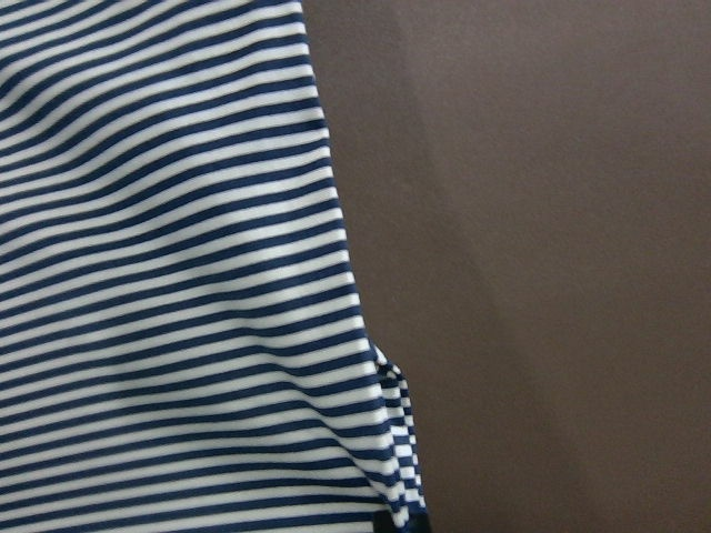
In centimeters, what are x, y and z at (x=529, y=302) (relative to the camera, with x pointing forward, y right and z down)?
(16.7, 5.6, 1.2)

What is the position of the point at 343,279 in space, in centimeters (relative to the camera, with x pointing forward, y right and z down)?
(14.3, -0.4, 0.4)

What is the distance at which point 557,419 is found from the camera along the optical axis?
0.168 m

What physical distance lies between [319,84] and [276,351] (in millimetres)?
88

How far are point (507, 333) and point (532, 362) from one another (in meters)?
0.012

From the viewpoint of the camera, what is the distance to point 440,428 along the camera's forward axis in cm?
17.2

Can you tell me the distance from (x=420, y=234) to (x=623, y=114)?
0.073 metres

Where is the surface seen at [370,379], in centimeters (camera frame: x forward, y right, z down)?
(13.7, 0.4, 3.1)

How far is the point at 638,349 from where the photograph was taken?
16.4cm

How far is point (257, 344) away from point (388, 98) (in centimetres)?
8.9

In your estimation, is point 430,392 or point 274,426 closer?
point 274,426

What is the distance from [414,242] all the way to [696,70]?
101 millimetres

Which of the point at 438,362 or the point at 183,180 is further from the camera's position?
the point at 438,362

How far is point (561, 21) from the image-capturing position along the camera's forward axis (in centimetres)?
16.1

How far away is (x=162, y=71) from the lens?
155mm

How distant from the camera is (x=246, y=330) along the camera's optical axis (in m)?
0.151

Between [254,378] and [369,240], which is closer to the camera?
[254,378]

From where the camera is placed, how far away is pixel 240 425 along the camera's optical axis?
0.496 feet

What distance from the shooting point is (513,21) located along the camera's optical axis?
0.534 feet

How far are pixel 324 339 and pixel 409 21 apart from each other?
105 millimetres

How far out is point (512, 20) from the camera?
0.163 m
